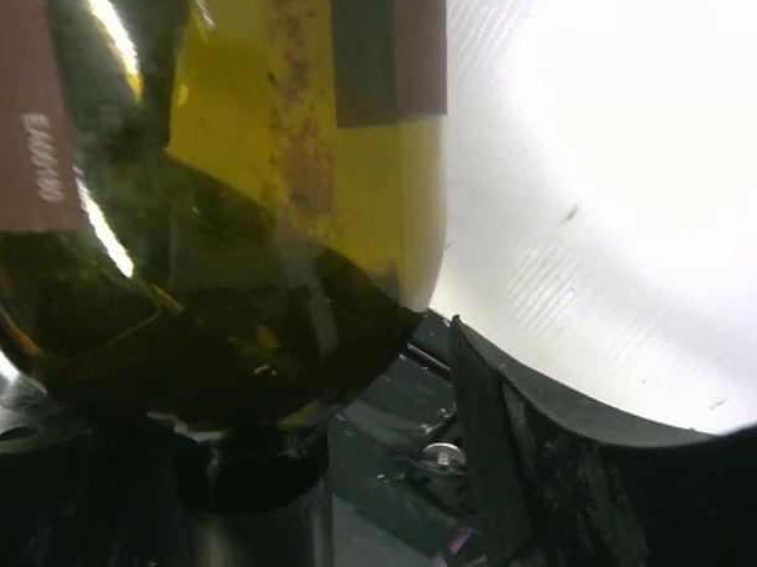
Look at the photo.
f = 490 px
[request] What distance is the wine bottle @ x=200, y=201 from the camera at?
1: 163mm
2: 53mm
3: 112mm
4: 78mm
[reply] 4
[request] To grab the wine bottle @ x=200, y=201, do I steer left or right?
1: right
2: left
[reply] 2
